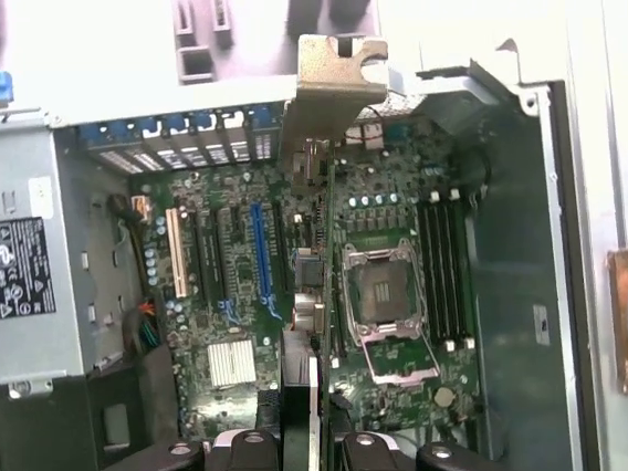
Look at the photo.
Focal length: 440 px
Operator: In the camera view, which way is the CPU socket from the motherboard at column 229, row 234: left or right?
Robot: right
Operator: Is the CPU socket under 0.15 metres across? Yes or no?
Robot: yes
